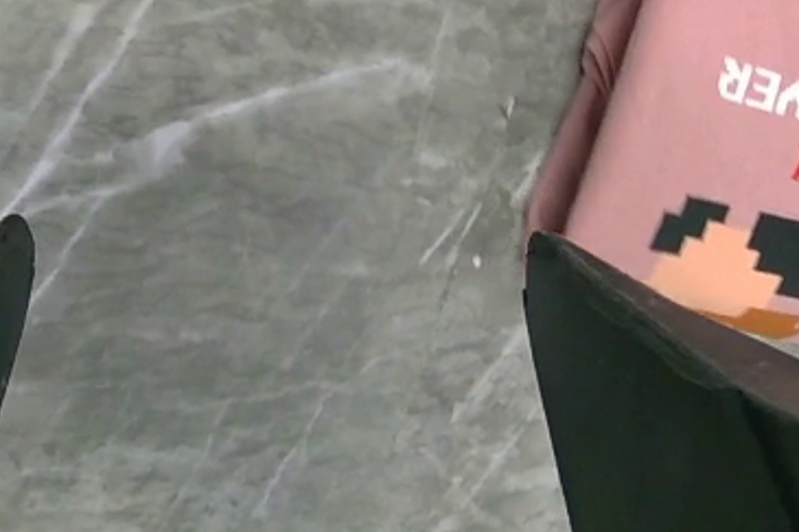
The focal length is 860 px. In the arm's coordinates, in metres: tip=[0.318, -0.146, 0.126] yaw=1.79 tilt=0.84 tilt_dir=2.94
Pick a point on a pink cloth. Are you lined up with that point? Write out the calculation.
Pink cloth: pixel (786, 119)
Spot straight below the gripper: (131, 157)
Error right in the picture ~ 0.214 m
Error up in the picture ~ 0.010 m
Picture right, in the arm's axes = (cos(yaw), sin(yaw)) = (cos(1.79), sin(1.79)) = (-0.217, 0.976)
Picture up, in the arm's axes = (-sin(yaw), cos(yaw)) = (-0.976, -0.217)
Move = error right * picture right + error up * picture up = 0.214 * (-0.217, 0.976) + 0.010 * (-0.976, -0.217) = (-0.056, 0.207) m
Goal = tip + move = (0.318, -0.146) + (-0.056, 0.207) = (0.262, 0.061) m
Length of the move = sqrt((-0.056)**2 + 0.207**2) = 0.214 m
Lined up (within 0.02 m)? 0.214 >= 0.02, so no
